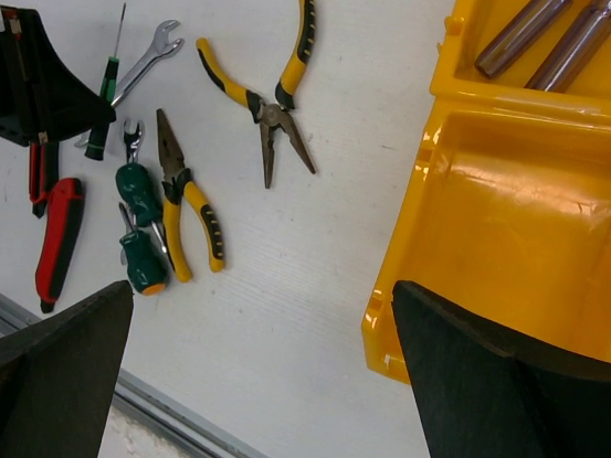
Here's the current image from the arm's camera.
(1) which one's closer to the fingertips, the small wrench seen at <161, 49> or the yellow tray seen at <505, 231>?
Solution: yellow tray
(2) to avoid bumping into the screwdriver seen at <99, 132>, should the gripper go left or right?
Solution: right
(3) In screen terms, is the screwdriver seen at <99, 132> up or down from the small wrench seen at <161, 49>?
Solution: down
